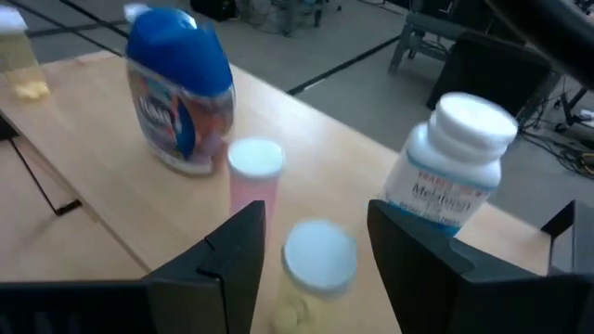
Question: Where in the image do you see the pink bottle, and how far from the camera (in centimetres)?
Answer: (x=252, y=167), 13.1 centimetres

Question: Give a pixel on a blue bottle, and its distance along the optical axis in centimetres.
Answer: (x=178, y=88), 15.8 centimetres

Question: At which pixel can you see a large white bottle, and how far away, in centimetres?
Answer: (x=450, y=172), 15.6 centimetres

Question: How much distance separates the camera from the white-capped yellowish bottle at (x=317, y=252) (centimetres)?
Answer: I'd say 10.4 centimetres.

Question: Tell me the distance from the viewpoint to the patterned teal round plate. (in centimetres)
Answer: I can't see the patterned teal round plate here.

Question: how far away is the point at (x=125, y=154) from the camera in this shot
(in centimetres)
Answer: It's roughly 21.0 centimetres from the lens.

